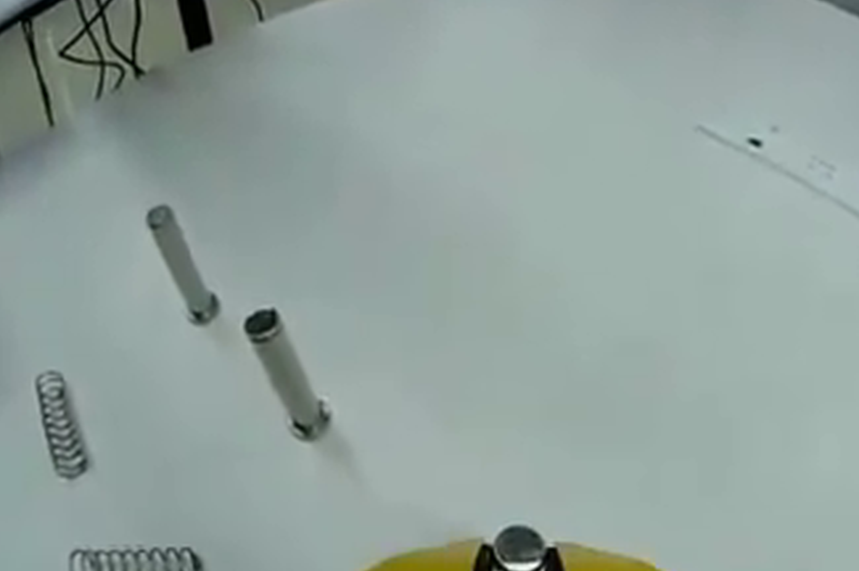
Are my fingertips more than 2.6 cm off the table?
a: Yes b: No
a
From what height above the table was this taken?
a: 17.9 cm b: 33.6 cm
a
